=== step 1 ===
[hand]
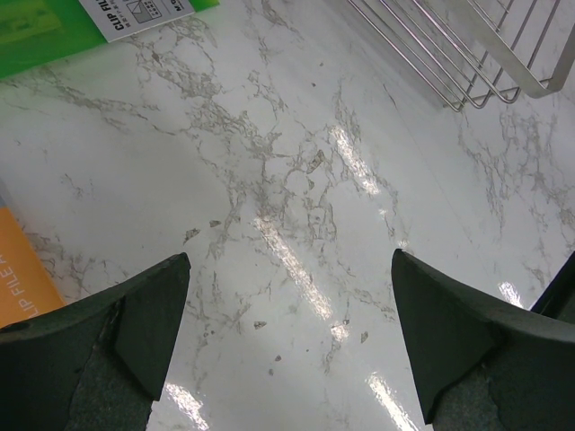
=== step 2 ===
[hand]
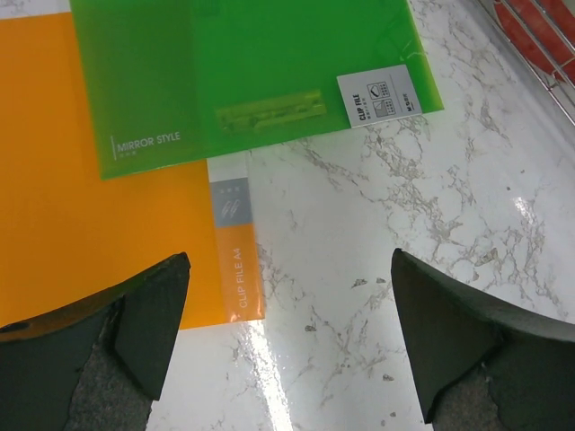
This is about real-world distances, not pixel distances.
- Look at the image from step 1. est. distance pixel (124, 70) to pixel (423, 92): 29.0 cm.
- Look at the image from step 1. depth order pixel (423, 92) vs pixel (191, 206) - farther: Pixel (423, 92).
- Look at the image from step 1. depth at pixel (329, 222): 31.9 cm.
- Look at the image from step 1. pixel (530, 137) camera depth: 44.4 cm.
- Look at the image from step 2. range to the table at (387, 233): 33.5 cm.
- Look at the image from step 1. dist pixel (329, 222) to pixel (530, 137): 31.5 cm.
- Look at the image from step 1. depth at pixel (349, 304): 32.2 cm.
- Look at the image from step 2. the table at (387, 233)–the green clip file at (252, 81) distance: 19.1 cm.
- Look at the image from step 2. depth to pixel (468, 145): 34.4 cm.
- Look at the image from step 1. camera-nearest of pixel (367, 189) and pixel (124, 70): Pixel (124, 70).
